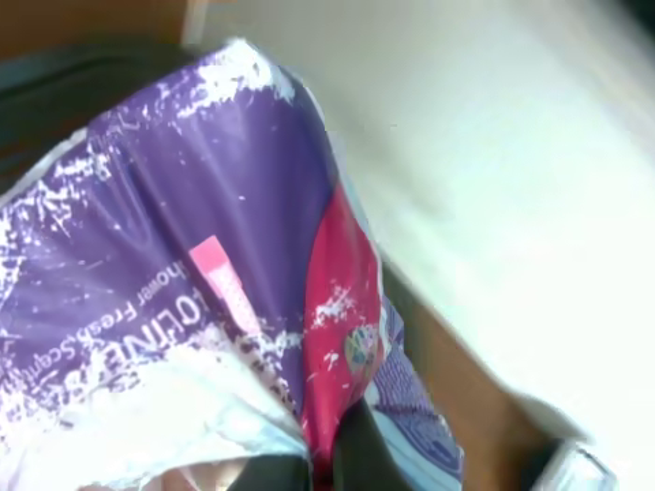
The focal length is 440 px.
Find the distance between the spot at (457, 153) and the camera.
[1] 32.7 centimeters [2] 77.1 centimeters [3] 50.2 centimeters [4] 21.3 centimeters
3
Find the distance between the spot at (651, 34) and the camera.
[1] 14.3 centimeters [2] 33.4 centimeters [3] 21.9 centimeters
2
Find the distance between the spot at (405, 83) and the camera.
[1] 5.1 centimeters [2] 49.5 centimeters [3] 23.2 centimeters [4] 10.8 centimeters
2
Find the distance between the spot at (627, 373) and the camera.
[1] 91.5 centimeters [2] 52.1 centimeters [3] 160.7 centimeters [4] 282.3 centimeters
2
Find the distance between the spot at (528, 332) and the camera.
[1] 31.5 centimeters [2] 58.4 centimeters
2
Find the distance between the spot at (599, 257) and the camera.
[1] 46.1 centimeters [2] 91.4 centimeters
1
